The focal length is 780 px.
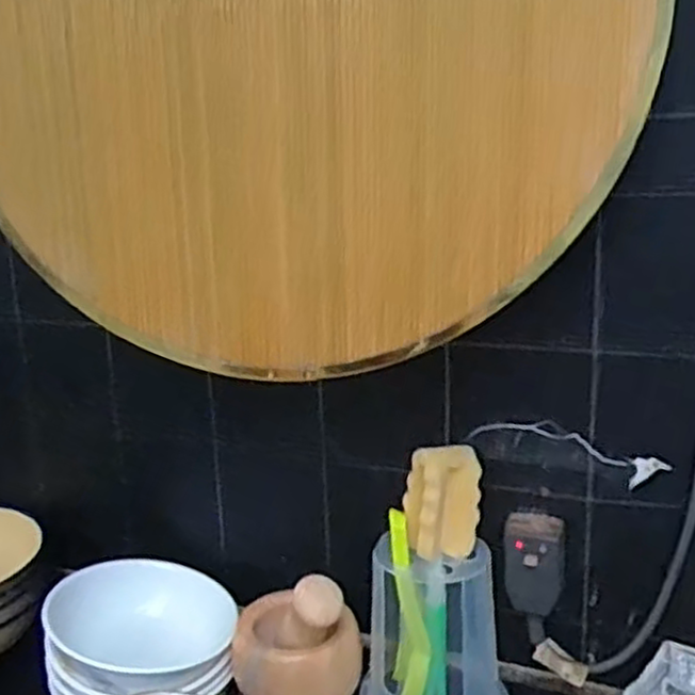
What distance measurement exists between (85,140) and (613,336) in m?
0.395

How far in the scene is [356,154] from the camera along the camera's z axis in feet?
1.597

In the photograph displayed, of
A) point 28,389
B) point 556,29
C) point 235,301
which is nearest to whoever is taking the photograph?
point 556,29

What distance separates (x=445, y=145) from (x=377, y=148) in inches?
1.62

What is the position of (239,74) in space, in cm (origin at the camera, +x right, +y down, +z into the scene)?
(-6.8, -17.2, 48.3)

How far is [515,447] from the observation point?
24.37 inches

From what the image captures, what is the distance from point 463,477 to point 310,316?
0.176m

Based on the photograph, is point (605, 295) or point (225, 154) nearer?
point (225, 154)

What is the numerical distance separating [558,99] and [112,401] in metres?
0.498

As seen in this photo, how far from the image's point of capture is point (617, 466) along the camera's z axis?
0.600 m

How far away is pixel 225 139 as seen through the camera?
49.6cm

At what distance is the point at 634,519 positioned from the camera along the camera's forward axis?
602 mm

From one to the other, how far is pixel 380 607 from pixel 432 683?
67mm

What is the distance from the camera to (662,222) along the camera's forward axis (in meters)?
0.551

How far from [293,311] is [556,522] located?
258 millimetres

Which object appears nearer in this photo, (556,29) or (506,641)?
(556,29)

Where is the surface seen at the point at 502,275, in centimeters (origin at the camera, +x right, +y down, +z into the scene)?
(9.7, -4.6, 49.9)

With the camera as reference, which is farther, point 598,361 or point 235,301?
point 598,361

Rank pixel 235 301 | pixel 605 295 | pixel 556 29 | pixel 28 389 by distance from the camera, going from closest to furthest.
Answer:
1. pixel 556 29
2. pixel 235 301
3. pixel 605 295
4. pixel 28 389

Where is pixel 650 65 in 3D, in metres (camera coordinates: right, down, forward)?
(0.174, -0.163, 0.460)

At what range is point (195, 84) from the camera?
1.600ft

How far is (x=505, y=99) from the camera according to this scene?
47.4 centimetres

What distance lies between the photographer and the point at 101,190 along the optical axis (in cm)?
51.1
